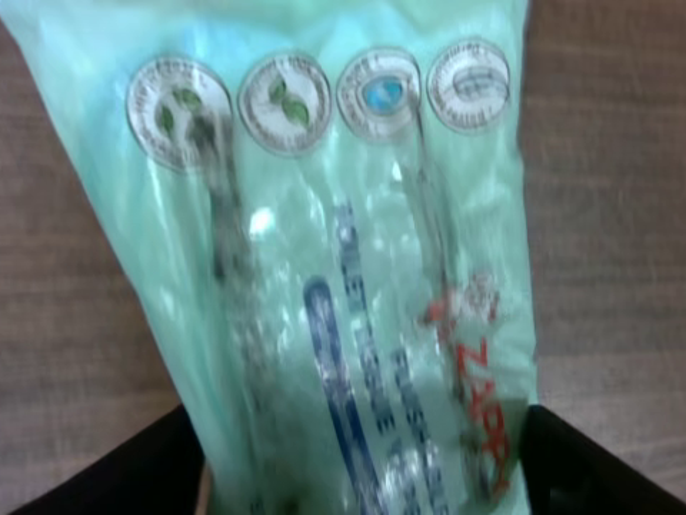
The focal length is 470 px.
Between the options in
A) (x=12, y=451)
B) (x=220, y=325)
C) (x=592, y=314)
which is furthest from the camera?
(x=592, y=314)

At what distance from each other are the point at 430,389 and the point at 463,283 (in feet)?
0.06

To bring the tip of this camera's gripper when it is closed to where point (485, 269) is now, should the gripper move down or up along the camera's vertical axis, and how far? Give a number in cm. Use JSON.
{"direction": "up", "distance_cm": 3.2}

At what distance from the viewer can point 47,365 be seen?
9.4 cm

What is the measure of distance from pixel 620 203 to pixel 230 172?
0.10 meters

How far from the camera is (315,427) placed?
7.5 cm

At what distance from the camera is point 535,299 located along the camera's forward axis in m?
0.12

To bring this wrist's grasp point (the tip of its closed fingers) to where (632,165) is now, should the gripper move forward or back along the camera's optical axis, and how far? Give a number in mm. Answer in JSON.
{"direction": "forward", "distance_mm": 19}

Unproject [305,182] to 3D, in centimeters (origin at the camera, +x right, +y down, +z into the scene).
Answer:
(-0.6, -1.2, 7.3)

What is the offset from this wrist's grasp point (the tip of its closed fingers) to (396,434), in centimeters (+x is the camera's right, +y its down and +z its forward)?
(0.5, -0.5, -1.7)

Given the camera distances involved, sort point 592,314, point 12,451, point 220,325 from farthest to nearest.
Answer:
point 592,314 → point 12,451 → point 220,325

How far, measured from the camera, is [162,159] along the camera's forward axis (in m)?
0.07

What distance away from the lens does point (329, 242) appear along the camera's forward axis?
2.92 inches

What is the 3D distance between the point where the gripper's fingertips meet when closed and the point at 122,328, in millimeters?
52

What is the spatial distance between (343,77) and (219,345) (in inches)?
1.81

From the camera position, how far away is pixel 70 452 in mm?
98

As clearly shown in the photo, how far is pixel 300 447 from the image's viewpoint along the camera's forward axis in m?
0.07

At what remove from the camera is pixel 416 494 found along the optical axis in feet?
0.26

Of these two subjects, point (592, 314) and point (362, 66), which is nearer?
point (362, 66)

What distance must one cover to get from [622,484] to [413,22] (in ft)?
0.25

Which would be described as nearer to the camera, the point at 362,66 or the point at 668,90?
the point at 362,66

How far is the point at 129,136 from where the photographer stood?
69mm

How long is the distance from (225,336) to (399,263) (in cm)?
3.0

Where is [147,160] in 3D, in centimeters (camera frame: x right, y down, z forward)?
(-2.8, -1.4, 6.9)

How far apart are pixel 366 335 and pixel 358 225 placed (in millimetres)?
18

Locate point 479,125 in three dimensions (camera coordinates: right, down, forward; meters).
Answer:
(0.024, -0.023, 0.081)

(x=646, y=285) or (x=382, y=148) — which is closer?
(x=382, y=148)
